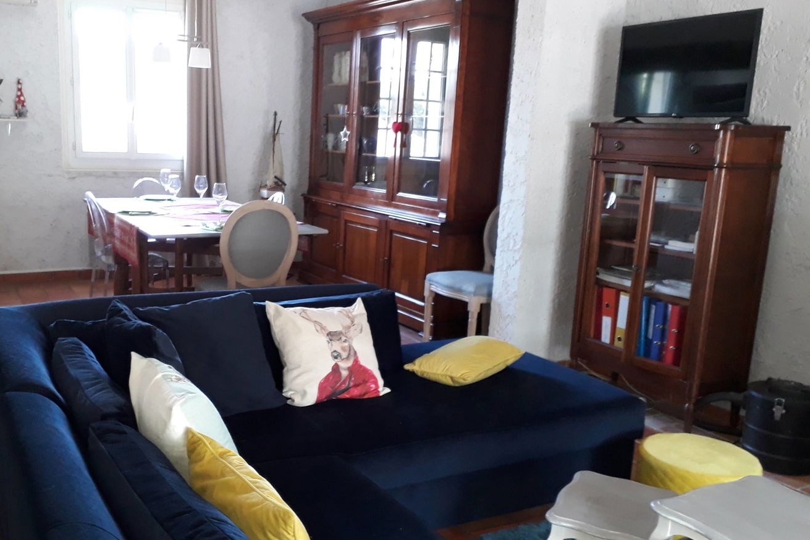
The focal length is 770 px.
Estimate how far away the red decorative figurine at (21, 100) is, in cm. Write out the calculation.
Edges: (20, 78), (20, 118)
True span ≈ 30.5 cm
Span in the image = 118 - 78 = 40 px
Distance = focal length * true span / span in the image = 770 * 30.5 / 40 = 587.1 cm
